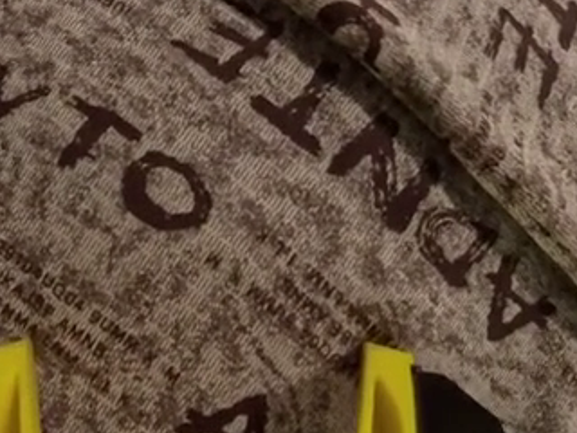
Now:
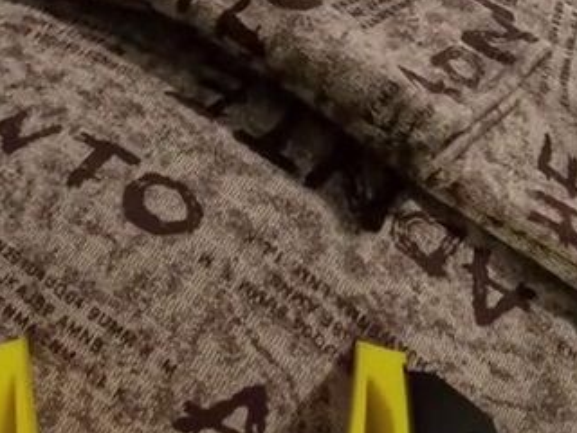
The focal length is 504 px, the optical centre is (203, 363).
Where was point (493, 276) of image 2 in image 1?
[515, 288]
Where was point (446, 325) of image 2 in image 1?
[457, 340]
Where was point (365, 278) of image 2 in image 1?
[382, 286]
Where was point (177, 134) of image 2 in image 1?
[185, 100]
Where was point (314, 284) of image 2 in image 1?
[327, 290]
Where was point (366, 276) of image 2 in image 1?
[384, 284]
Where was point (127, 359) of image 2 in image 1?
[130, 366]
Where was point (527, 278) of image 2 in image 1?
[551, 292]
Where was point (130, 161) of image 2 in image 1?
[130, 135]
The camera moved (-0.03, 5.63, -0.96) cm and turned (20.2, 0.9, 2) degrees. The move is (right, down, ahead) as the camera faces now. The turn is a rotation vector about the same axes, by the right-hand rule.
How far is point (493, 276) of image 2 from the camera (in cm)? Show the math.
In image 1: (515, 288)
Lens distortion: too large to triangulate
Estimated depth ≈ 16.3 cm
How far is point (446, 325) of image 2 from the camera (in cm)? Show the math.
In image 1: (457, 340)
Lens distortion: too large to triangulate
Estimated depth ≈ 15.8 cm
